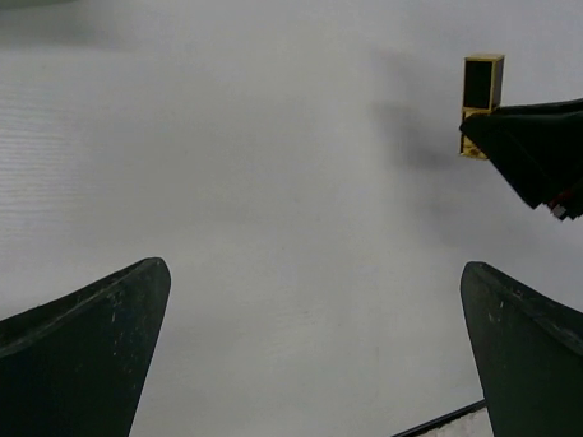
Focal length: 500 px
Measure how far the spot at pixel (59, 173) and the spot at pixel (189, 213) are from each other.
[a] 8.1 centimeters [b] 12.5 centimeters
[a]
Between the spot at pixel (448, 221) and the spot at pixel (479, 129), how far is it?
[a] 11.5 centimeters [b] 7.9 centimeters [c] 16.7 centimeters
[c]
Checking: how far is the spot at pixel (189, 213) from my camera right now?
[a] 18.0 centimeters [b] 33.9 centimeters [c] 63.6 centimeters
[b]
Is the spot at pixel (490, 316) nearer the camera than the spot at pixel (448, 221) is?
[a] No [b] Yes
[b]
